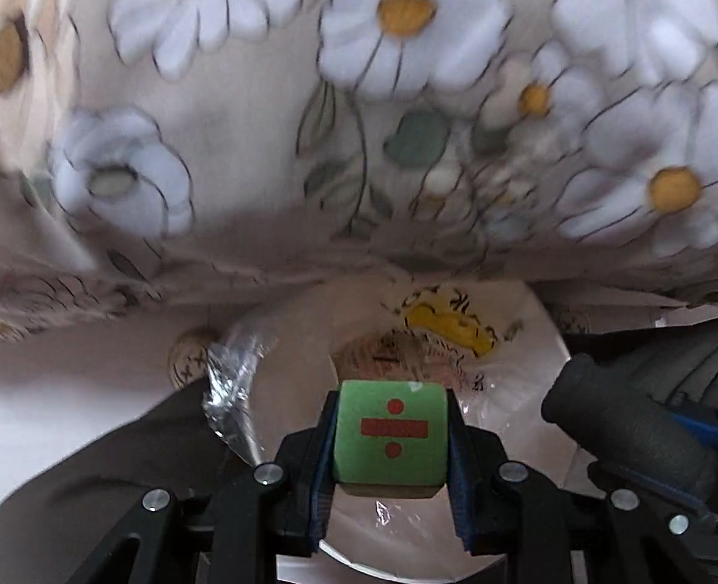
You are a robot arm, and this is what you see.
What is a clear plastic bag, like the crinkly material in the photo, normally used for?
It is normally used for holding, carrying or protecting things.
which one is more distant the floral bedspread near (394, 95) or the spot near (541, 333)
Of the floral bedspread near (394, 95) and the spot near (541, 333), the one sitting further away is the spot near (541, 333).
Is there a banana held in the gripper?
No, there is no banana held in the gripper.
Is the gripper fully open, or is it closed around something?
The gripper is closed around a block.
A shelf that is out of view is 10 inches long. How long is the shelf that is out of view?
The shelf is 10 inches long.
